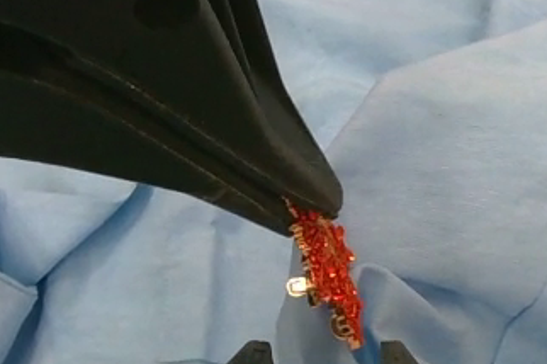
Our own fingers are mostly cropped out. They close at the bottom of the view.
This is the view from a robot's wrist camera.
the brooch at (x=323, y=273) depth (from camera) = 5.9 inches
